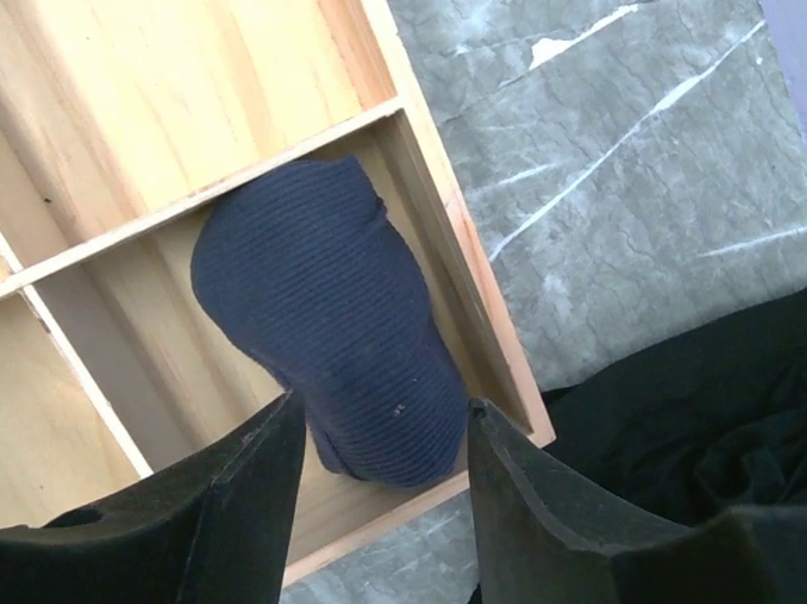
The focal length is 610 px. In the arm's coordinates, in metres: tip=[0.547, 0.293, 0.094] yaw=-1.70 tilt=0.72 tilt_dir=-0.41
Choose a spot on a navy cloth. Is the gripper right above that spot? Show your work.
Navy cloth: pixel (306, 278)
Spot straight below the gripper: (368, 385)
Error right in the image ≈ -0.016 m
Error up in the image ≈ 0.030 m
Image right, in the arm's axes = (cos(yaw), sin(yaw)) = (cos(-1.70), sin(-1.70)) = (-0.129, -0.992)
Image up, in the arm's axes = (-sin(yaw), cos(yaw)) = (0.992, -0.129)
Move = error right × image right + error up × image up = -0.016 × (-0.129, -0.992) + 0.030 × (0.992, -0.129) = (0.032, 0.012) m
New position = tip + move = (0.547, 0.293) + (0.032, 0.012) = (0.579, 0.305) m
Length of the move = √(0.032² + 0.012²) = 0.034 m
Lined up (within 0.02 m)? 0.034 ≥ 0.02, so no
